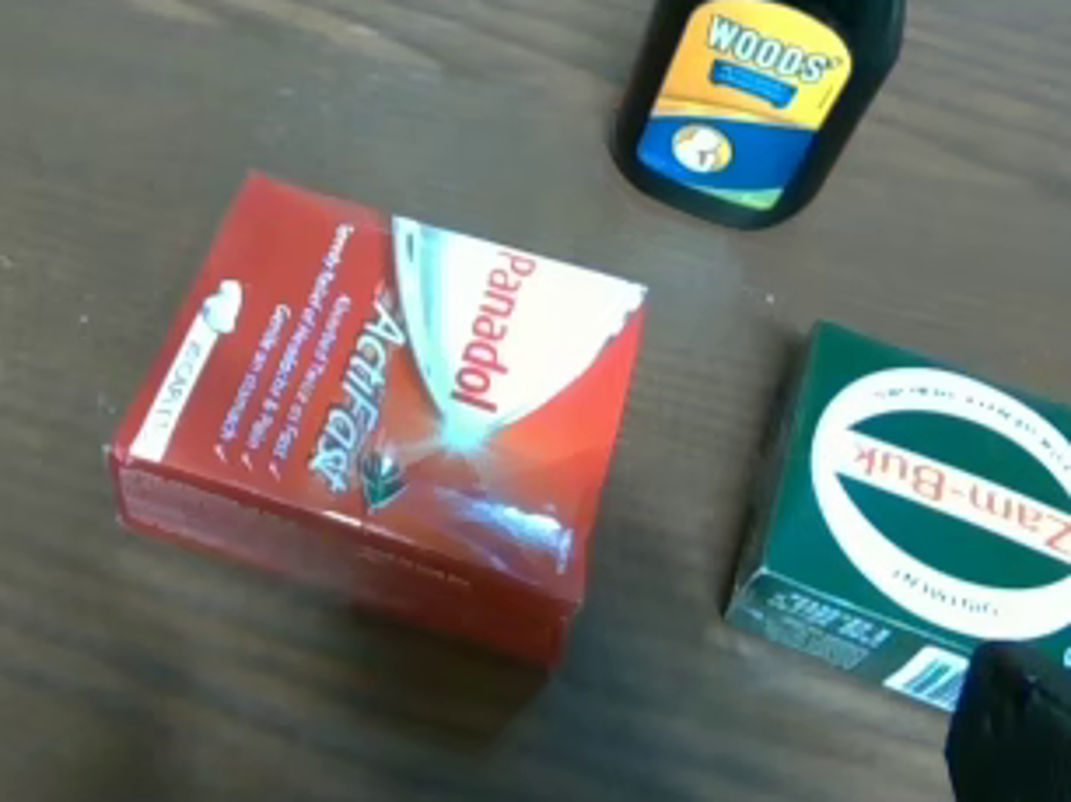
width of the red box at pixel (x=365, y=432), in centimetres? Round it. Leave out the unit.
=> 8
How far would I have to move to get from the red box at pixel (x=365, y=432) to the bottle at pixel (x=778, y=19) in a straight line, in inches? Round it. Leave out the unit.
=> 5
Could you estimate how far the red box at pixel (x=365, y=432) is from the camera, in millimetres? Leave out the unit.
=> 204
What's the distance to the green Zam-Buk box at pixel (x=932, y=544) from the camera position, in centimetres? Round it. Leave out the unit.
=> 21
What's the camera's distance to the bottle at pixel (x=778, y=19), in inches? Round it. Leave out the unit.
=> 9
